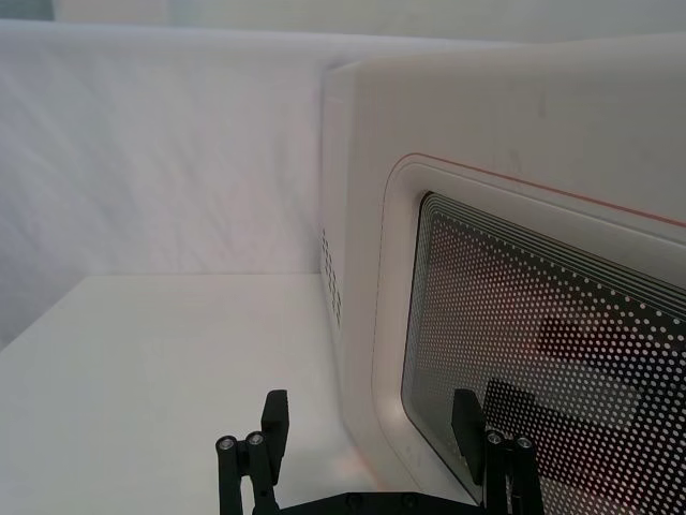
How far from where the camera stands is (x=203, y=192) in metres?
0.521

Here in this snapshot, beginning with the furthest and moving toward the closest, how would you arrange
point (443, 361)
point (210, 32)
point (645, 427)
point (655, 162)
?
point (210, 32)
point (443, 361)
point (645, 427)
point (655, 162)

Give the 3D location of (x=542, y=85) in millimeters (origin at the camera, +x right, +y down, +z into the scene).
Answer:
(55, -48, 118)

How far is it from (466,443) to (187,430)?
23.8 cm

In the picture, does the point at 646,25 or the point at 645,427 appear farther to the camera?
the point at 646,25

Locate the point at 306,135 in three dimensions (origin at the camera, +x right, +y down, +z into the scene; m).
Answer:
(-0.048, -0.144, 0.502)

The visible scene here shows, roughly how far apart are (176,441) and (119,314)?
0.208 metres

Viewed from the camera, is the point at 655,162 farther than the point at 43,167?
No

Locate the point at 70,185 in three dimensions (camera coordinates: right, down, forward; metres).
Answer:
(-0.331, -0.087, 0.505)

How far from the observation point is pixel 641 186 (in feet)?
0.319

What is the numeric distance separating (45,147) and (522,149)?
54.4 cm

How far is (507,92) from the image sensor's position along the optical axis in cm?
13.0

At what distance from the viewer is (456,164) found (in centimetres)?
15.9

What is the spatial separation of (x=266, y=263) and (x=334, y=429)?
287mm

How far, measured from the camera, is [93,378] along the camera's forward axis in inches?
14.45

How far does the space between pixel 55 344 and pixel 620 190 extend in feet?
1.559

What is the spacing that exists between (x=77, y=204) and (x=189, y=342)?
0.808 ft

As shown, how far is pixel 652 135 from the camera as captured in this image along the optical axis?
3.68 inches

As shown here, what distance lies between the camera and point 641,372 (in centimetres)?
11.4

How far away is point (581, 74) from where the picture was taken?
0.107m

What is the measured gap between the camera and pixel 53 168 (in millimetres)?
496

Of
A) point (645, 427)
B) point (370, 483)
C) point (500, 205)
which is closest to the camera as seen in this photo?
point (645, 427)

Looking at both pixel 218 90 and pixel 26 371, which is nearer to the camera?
pixel 26 371
